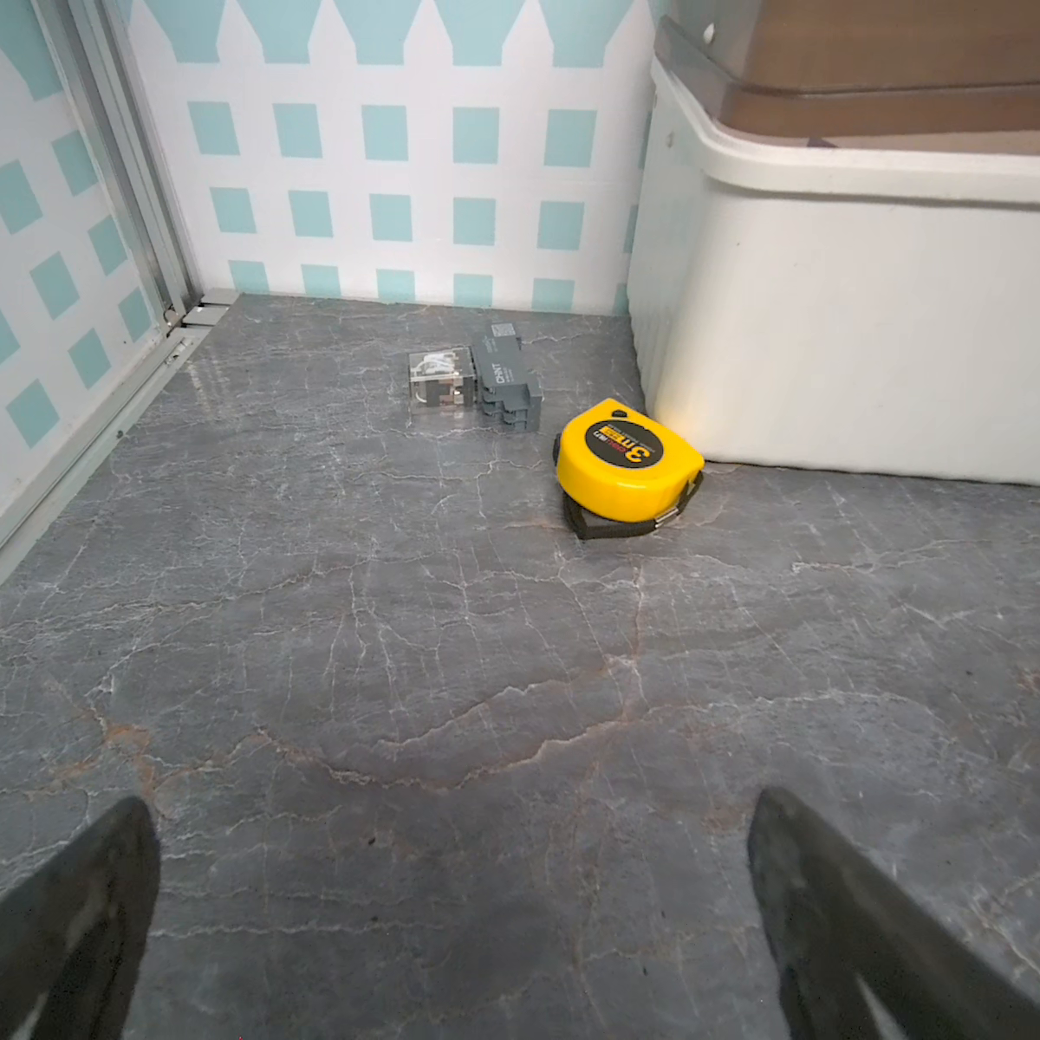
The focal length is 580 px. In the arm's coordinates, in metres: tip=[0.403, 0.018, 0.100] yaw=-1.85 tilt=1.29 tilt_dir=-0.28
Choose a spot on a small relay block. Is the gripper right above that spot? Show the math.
Small relay block: at (464, 380)
Going straight down, the gripper lands at: (446, 965)
Gap right in the image ≈ 0.011 m
Gap up in the image ≈ 0.234 m
Image right, in the arm's axes = (cos(yaw), sin(yaw)) = (cos(-1.85), sin(-1.85)) = (-0.276, -0.961)
Image up, in the arm's axes = (-sin(yaw), cos(yaw)) = (0.961, -0.276)
Move = gap right × image right + gap up × image up = 0.011 × (-0.276, -0.961) + 0.234 × (0.961, -0.276) = (0.222, -0.075) m
Goal = tip + move = (0.403, 0.018) + (0.222, -0.075) = (0.625, -0.057) m
Distance to move = √(0.222² + (-0.075)²) = 0.234 m
Lined up (within 0.02 m)? 0.234 ≥ 0.02, so no
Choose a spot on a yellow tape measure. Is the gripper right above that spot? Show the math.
Yellow tape measure: at (626, 459)
Going straight down, the gripper lands at: (446, 965)
Gap right in the image ≈ 0.079 m
Gap up in the image ≈ 0.162 m
Image right, in the arm's axes = (cos(yaw), sin(yaw)) = (cos(-1.85), sin(-1.85)) = (-0.276, -0.961)
Image up, in the arm's axes = (-sin(yaw), cos(yaw)) = (0.961, -0.276)
Move = gap right × image right + gap up × image up = 0.079 × (-0.276, -0.961) + 0.162 × (0.961, -0.276) = (0.134, -0.121) m
Goal = tip + move = (0.403, 0.018) + (0.134, -0.121) = (0.537, -0.103) m
Distance to move = √(0.134² + (-0.121)²) = 0.181 m
Lined up (within 0.02 m)? 0.181 ≥ 0.02, so no
